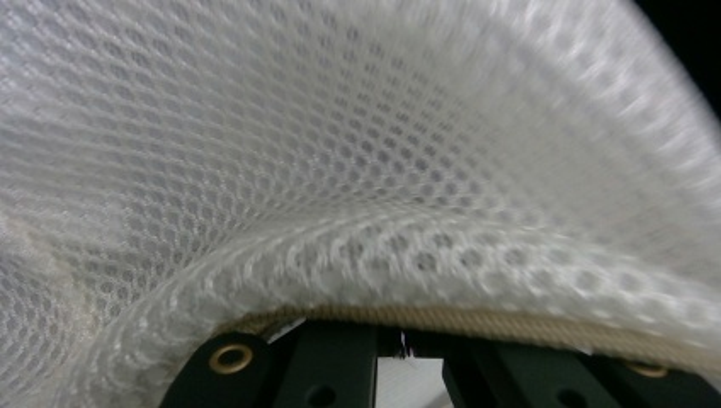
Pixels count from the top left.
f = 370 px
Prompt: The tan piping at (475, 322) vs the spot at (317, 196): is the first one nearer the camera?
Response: yes

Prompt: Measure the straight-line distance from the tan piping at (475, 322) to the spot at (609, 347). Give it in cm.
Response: approx. 2.3 centimetres

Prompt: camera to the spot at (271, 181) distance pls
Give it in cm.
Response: approx. 10.5 centimetres

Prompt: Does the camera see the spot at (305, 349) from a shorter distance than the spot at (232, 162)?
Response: yes

